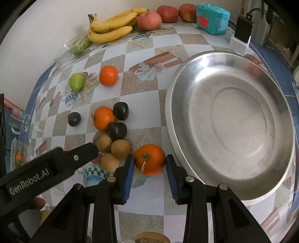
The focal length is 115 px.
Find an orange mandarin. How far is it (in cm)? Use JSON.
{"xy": [149, 159], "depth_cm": 11.3}
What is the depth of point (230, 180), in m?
0.11
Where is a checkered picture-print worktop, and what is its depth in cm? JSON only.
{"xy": [149, 97], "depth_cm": 17.4}
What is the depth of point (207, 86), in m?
0.16
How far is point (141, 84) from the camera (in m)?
0.18
